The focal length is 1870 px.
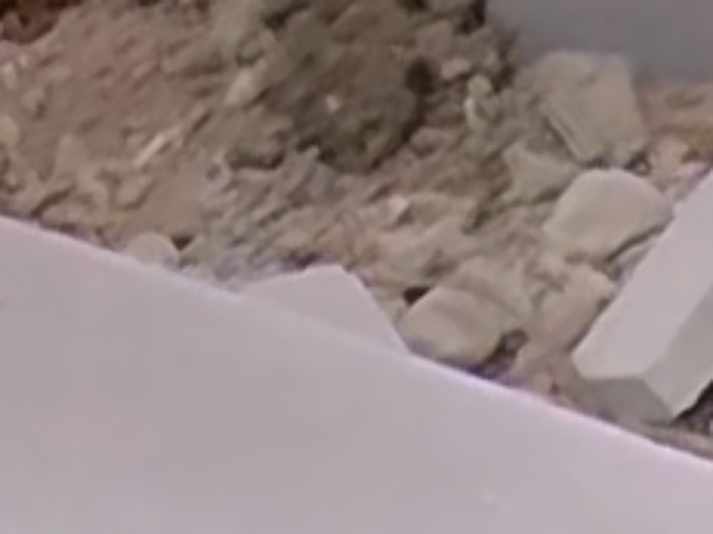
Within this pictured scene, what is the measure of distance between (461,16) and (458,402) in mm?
535

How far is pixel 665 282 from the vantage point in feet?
3.381

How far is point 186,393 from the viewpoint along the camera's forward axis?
0.810 m

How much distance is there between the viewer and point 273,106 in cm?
113.5

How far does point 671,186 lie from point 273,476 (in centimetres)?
43.6

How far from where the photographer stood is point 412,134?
1147 millimetres

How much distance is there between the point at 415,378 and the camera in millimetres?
839

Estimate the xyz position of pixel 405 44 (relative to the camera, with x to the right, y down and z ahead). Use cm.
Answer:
(3.0, -13.5, 114.2)

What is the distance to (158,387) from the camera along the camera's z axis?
2.672 ft

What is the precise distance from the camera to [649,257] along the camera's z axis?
1.064 m

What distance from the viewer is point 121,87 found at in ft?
3.923

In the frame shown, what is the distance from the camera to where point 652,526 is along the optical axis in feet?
2.492

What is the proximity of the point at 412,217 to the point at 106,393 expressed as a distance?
0.336 metres

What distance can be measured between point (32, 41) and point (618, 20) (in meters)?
0.396

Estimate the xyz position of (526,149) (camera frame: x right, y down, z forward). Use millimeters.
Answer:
(102, -71, 1147)

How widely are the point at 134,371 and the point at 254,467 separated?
0.079 meters

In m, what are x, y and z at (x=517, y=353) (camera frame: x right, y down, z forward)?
(0.086, 0.047, 1.028)

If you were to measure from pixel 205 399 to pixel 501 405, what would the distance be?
128mm
